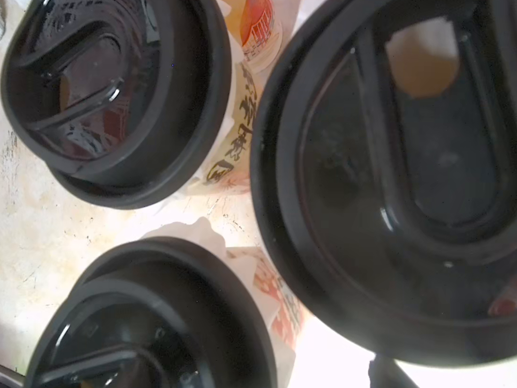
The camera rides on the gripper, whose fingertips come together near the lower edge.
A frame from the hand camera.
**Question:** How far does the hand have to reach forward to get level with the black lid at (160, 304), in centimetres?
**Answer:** 0.6 cm more.

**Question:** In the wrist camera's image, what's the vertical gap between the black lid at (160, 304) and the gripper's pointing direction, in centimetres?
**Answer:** 2.4 cm up relative to the gripper axis.

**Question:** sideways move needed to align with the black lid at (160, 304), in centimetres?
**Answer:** That's 2.8 cm to the left.

